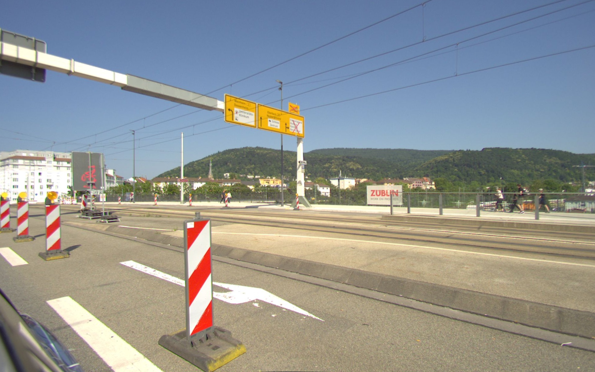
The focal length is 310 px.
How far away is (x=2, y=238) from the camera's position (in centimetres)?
991

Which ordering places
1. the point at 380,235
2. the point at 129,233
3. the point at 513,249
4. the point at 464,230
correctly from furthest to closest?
the point at 129,233 → the point at 464,230 → the point at 380,235 → the point at 513,249

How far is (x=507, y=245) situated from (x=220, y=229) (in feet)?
26.1

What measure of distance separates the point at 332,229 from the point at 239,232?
2.97m

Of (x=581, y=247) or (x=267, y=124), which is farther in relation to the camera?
(x=267, y=124)

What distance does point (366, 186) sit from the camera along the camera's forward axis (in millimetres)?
29345

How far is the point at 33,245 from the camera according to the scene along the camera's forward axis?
9.45 m

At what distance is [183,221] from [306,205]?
53.5 ft

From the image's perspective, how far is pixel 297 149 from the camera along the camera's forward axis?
29.3 meters

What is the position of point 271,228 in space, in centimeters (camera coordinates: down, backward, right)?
(141, -1042, -72)

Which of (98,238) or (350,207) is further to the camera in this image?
(350,207)

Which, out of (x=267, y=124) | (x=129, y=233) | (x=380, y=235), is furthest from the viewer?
(x=267, y=124)

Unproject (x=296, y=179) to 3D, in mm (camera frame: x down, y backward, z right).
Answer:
(-560, -29269, 294)

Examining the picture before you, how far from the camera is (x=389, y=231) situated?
30.8 feet

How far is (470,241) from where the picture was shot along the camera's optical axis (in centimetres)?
761

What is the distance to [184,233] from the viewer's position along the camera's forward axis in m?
9.31

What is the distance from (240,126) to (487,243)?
62.9ft

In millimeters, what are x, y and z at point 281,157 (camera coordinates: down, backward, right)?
(-2669, -30864, -1143)

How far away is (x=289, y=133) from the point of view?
2775 cm

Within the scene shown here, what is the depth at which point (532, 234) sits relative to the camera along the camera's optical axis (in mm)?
8936

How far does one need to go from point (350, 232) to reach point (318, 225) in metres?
1.91

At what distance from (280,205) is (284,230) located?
2703 cm

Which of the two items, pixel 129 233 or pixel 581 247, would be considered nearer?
pixel 581 247
